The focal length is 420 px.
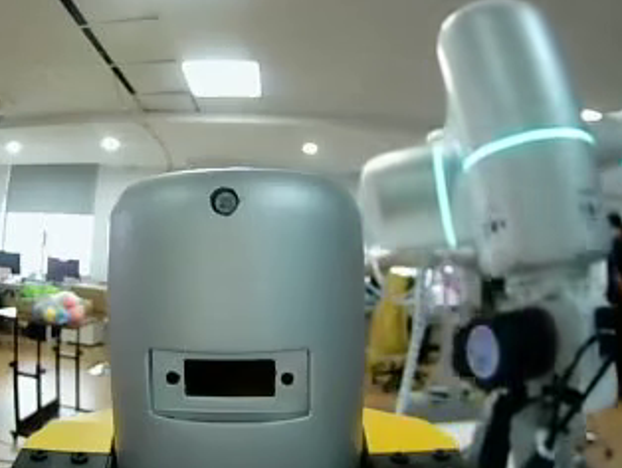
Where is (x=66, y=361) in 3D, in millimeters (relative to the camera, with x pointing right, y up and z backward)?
(-2100, -1139, -3095)

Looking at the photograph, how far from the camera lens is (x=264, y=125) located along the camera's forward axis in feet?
13.771

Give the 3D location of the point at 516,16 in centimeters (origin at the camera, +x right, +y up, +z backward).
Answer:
(14.4, 14.4, -23.3)

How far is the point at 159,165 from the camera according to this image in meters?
5.138

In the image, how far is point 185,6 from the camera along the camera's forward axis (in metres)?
2.264

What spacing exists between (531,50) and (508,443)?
0.247 m

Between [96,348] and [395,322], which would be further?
[96,348]

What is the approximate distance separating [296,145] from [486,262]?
15.233 ft

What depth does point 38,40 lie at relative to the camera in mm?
2323

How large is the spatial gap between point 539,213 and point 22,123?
4813mm

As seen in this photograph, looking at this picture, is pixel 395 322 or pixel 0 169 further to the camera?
pixel 0 169

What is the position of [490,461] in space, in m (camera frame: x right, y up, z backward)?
(0.122, -0.145, -0.228)

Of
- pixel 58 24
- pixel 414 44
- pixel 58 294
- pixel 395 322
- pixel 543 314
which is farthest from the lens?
pixel 395 322

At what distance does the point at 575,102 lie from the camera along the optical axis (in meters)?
0.230

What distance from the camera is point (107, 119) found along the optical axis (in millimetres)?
3785

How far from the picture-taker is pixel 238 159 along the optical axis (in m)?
5.112

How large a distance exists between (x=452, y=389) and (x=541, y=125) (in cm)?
238.2

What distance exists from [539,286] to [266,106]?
3.868m

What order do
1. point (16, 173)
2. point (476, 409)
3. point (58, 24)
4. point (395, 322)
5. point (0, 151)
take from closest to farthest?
point (476, 409)
point (58, 24)
point (395, 322)
point (0, 151)
point (16, 173)

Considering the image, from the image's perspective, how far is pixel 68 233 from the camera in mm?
4787

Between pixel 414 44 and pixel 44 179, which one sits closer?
pixel 414 44

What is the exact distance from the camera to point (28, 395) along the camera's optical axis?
231.1cm

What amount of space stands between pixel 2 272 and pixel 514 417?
568.8 centimetres
